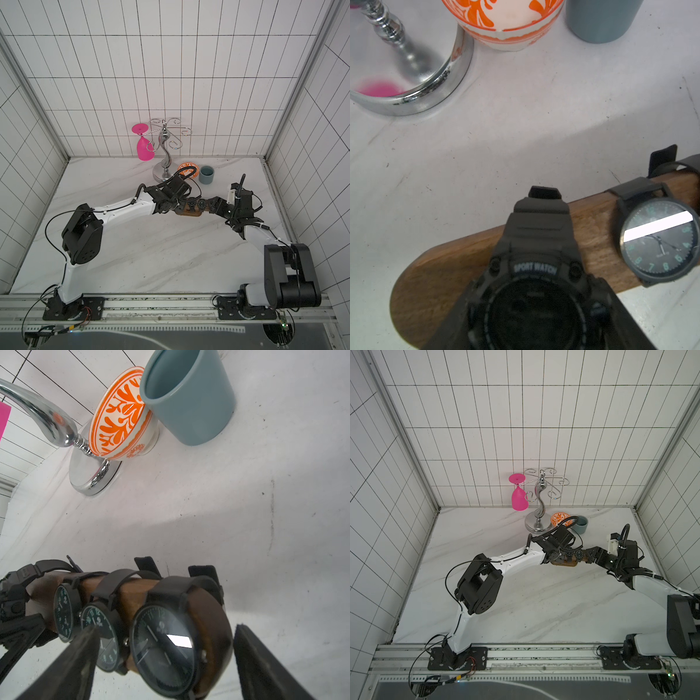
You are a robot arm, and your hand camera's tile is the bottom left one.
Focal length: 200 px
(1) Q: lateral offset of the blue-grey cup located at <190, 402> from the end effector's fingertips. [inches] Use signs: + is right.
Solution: 0.8
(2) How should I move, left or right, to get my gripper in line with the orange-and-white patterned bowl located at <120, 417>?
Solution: left
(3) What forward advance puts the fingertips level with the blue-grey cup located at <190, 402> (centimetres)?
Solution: 13.8
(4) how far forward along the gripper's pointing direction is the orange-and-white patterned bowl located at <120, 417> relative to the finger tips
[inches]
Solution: 10.6
